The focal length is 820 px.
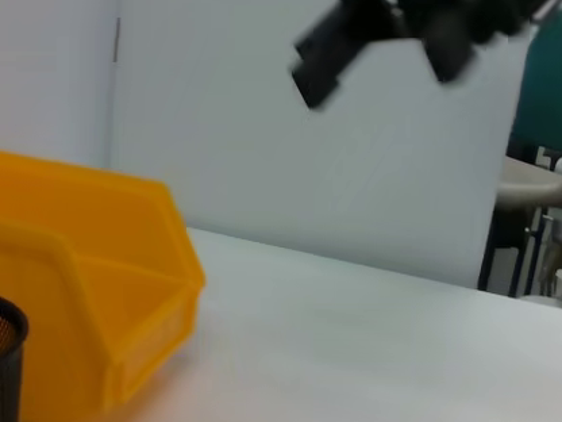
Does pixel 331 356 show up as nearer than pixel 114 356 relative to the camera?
No

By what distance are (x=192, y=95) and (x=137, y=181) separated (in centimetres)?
32.9

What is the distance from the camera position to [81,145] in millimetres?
821

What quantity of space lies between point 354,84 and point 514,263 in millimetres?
1797

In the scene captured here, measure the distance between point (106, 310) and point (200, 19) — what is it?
15.16 inches

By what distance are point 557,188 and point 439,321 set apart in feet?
2.46

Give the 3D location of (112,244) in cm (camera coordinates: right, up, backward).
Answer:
(-11.2, -2.2, -54.2)

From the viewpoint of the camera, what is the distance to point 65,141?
2.579 ft

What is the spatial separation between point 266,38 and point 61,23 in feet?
0.66

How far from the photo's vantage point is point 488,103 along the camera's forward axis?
0.78 metres

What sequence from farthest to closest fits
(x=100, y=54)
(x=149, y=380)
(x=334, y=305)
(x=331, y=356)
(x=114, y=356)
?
(x=100, y=54) > (x=334, y=305) > (x=331, y=356) > (x=149, y=380) > (x=114, y=356)

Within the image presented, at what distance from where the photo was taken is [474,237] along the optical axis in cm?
81.2

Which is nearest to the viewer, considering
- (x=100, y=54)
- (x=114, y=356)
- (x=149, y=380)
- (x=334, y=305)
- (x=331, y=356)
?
(x=114, y=356)

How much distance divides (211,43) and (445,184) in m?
0.27

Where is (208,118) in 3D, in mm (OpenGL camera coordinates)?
(-75, 96, -846)

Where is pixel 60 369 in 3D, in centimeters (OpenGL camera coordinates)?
(-11.6, -8.4, -42.9)

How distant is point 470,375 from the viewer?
0.61 metres

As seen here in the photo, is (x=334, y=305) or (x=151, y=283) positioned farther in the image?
(x=334, y=305)

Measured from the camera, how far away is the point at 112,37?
0.84m

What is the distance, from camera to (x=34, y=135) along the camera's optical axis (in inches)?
28.58

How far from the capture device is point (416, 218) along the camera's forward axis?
82.0 centimetres

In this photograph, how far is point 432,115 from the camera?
0.79m

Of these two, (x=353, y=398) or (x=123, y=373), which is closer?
(x=123, y=373)
